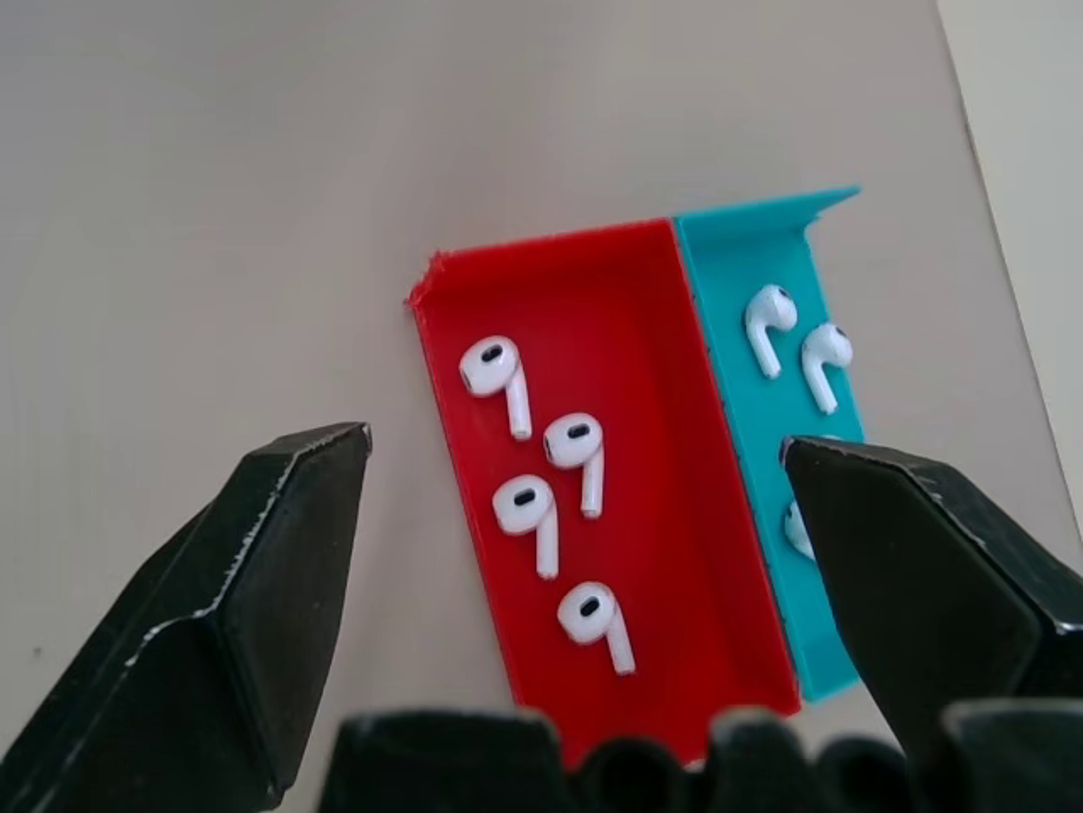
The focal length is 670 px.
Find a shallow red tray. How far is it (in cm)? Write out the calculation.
Location: (596, 309)
Edge pixels: (472, 531), (736, 462)
Span in the image = sqrt((736 - 472)^2 + (531 - 462)^2) = 273 px
Physical span: about 8.1 cm
Depth = focal length * physical span / span in the image = 670 * 8.1 / 273 = 19.9 cm
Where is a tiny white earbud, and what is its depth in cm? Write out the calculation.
Location: (588, 613)
Edge pixels: (573, 589), (630, 673)
Span in the image = sqrt((630 - 573)^2 + (673 - 589)^2) = 102 px
Physical span: about 3.0 cm
Depth = focal length * physical span / span in the image = 670 * 3.0 / 102 = 19.7 cm
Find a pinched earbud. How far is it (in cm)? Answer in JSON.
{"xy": [572, 436], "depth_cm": 20.4}
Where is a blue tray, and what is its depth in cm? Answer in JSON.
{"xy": [747, 246], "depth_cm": 23.8}
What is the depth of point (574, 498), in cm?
20.6
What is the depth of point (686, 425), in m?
0.213
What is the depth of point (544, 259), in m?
0.195
